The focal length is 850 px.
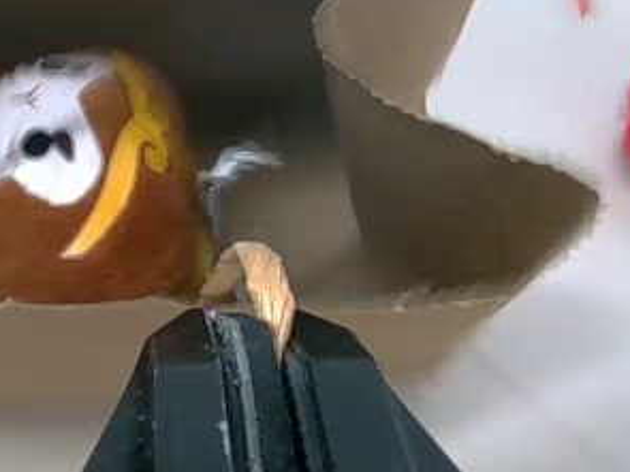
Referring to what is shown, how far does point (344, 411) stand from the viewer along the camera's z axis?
0.070 metres

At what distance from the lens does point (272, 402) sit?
73 mm

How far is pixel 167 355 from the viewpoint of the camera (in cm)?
7.5

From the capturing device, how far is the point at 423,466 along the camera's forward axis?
6.7cm

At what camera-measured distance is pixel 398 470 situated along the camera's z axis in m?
0.066

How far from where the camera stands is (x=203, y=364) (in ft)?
0.241

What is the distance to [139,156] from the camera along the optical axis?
0.681 feet

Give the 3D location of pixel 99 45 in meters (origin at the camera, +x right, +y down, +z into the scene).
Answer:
(-0.063, -0.056, 0.240)

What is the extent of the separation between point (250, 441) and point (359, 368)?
0.013 m

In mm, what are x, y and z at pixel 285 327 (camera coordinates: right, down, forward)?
(-3, 9, 83)

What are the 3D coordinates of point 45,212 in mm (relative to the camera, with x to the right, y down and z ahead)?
(-64, -6, 195)

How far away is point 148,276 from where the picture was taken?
211 mm

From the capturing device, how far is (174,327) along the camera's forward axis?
0.268ft
